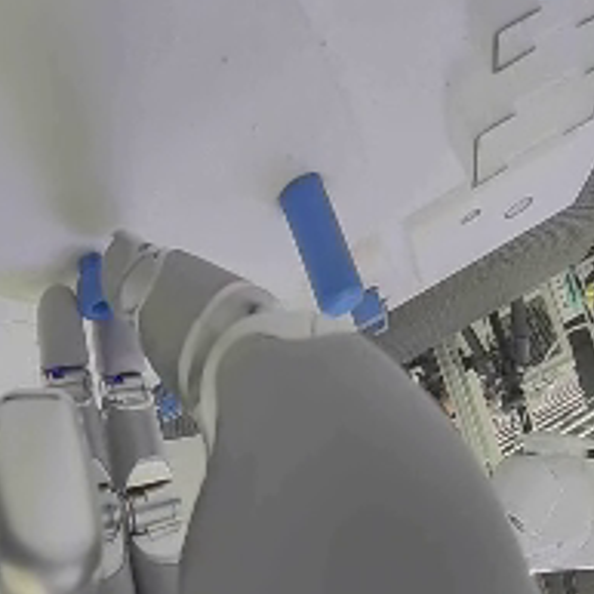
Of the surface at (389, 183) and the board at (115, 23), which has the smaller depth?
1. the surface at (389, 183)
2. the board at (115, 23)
2.
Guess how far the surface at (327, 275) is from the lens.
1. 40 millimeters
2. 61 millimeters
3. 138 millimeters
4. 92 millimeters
3.
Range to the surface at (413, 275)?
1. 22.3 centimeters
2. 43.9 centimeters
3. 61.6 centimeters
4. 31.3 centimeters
4.
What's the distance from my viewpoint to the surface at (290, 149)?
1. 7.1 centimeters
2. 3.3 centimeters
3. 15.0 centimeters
3.
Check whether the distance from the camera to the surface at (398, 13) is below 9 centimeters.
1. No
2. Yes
1.
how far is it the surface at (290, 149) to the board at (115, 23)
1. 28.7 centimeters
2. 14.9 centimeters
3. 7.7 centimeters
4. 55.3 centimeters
3.
